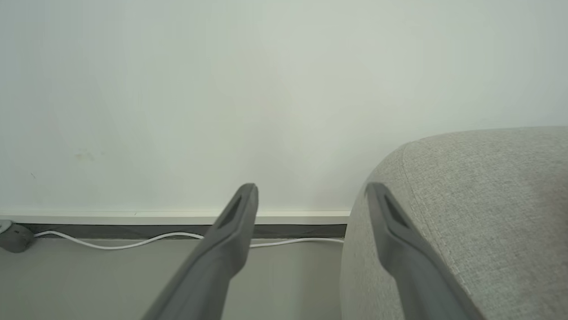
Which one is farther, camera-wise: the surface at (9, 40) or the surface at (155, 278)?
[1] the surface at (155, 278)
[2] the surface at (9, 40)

1

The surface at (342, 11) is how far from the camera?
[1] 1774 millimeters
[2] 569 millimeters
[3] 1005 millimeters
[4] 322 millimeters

4

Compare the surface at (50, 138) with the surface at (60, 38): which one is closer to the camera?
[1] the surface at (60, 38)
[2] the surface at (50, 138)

1

